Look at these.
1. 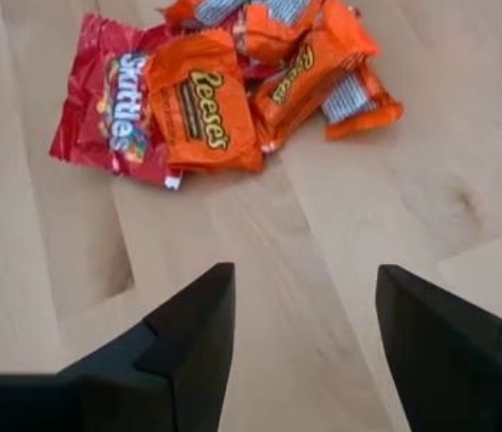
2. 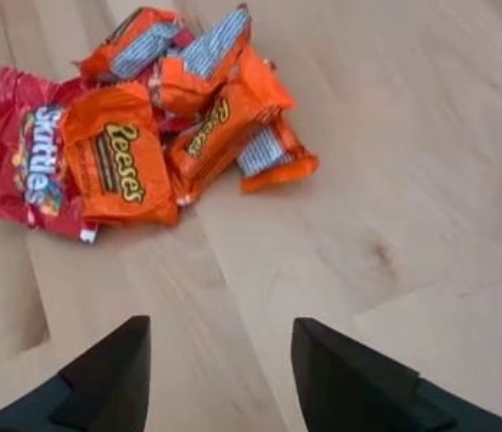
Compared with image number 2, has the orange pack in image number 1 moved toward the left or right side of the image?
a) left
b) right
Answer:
b)
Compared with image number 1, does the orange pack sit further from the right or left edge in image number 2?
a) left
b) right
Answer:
b)
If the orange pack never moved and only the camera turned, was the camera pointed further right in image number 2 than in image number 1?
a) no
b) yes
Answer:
b)
